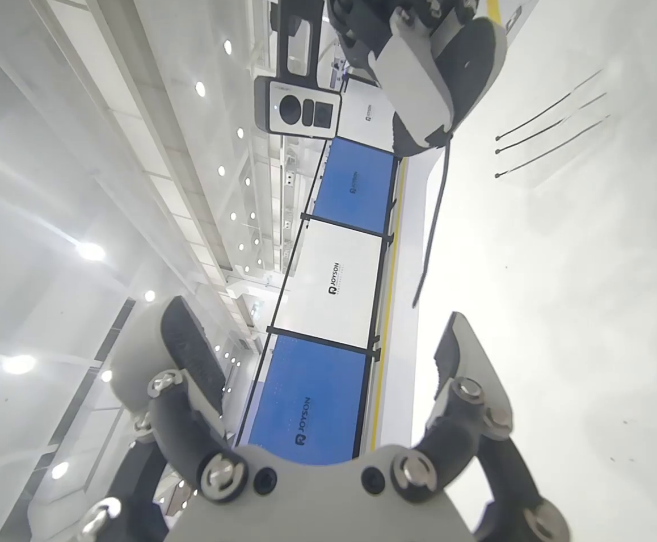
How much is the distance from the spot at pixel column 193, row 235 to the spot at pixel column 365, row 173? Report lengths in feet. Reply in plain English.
The vector from the spot at pixel column 193, row 235 to the spot at pixel column 365, row 173 has a length of 12.7 feet.
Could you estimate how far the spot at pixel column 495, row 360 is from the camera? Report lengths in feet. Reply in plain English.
Measured from the camera, the spot at pixel column 495, row 360 is 1.0 feet away.
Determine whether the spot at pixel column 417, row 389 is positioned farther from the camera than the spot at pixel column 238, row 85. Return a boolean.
False
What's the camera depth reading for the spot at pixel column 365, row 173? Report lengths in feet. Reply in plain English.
Along the camera's viewing axis, the spot at pixel column 365, row 173 is 10.0 feet out.
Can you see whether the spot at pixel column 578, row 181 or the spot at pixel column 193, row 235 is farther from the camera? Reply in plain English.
Between the spot at pixel column 578, row 181 and the spot at pixel column 193, row 235, the one lying at greater depth is the spot at pixel column 193, row 235.
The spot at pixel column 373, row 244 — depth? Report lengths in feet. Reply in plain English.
The image puts the spot at pixel column 373, row 244 at a depth of 8.8 feet.
